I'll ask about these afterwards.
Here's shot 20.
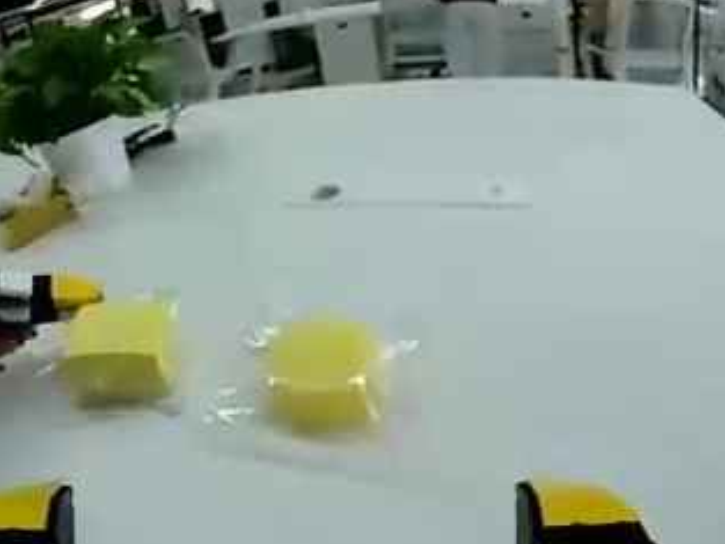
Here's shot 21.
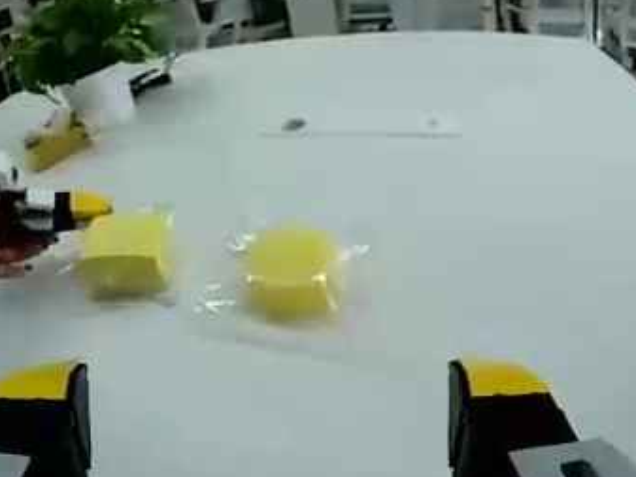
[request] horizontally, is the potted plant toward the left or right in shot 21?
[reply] Left
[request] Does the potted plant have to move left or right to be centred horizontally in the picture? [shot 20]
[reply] Right
